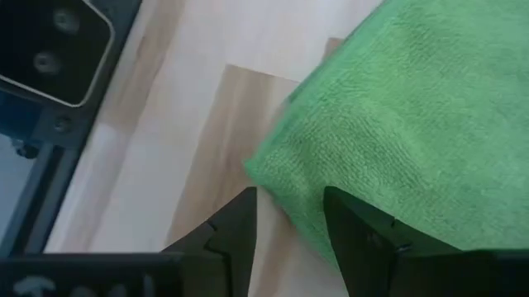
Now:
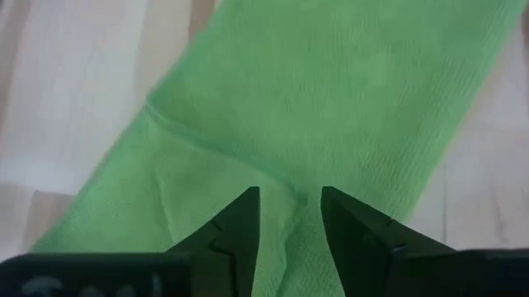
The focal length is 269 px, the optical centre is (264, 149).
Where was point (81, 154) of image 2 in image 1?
[286, 32]
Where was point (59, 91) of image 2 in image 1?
out of view
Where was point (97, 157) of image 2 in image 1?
[307, 38]
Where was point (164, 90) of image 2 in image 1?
out of view
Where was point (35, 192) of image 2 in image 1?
[229, 65]
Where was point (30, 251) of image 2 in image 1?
[219, 128]
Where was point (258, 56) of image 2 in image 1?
out of view
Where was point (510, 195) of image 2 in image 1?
out of view
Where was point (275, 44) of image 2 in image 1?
out of view
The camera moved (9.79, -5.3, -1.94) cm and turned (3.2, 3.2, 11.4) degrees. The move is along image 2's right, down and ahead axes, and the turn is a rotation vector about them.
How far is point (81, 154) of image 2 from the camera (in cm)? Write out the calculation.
Same point in image 1: (286, 32)
Lens distortion: small
With the camera's turn undone = (286, 32) rotated by (-3.2, -3.2, -11.4) degrees = (249, 49)
Parallax in x = 249 - 81 = 168 px
Pixels from centre = 249 - 264 = -15 px
Depth = (focal length * move right - pixels from centre * move ahead) / parallax = (269 * 9.79 - (-15) * (-1.94)) / 168 = (2633.51 - 29.1) / 168 = 2604.41 / 168 = 15.5 cm
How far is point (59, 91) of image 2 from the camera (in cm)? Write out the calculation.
Same point in image 1: out of view, so can't triangulate
Estimated depth ~ 16.1 cm
